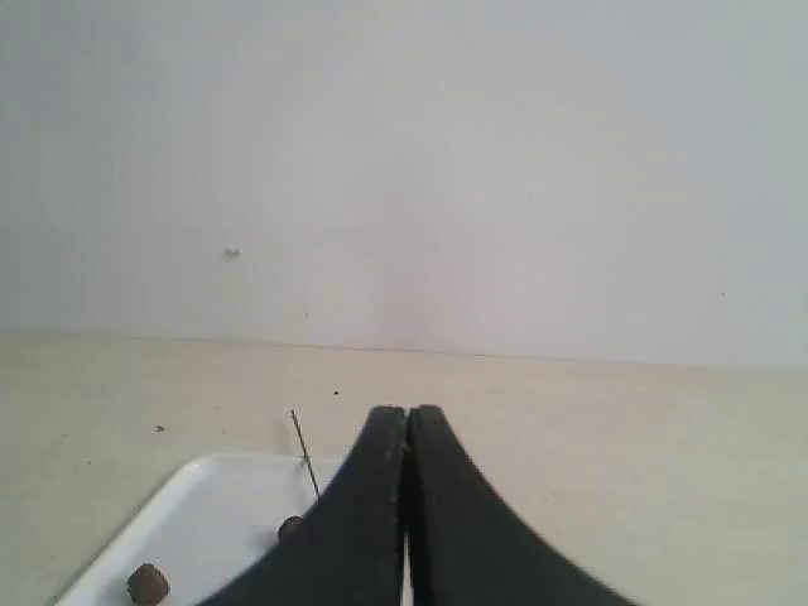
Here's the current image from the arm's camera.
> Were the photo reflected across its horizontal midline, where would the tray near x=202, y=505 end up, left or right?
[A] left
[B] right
[A] left
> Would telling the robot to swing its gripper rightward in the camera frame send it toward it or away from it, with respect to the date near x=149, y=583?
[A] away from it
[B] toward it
[A] away from it
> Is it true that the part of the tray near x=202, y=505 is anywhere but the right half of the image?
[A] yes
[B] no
[A] yes
